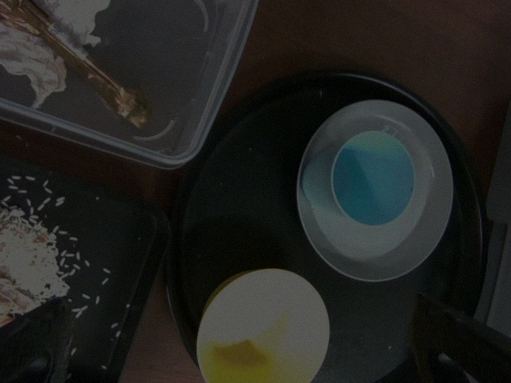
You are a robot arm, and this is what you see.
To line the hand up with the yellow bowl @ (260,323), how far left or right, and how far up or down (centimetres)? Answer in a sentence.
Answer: Move 1.5 cm to the right and 19.5 cm down.
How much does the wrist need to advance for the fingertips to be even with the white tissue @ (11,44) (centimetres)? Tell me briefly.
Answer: Still 22.4 cm.
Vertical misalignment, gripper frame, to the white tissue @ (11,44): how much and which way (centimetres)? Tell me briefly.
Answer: 5.8 cm up relative to the gripper axis.
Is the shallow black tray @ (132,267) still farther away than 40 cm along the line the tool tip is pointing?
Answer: No.
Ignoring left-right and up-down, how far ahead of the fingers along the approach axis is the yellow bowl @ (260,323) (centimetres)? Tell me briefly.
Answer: About 17.8 cm along the axis.
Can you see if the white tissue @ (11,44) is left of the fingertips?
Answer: Yes.
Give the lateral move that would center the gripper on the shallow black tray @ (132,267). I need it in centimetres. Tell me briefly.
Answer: Around 10.2 cm to the left.
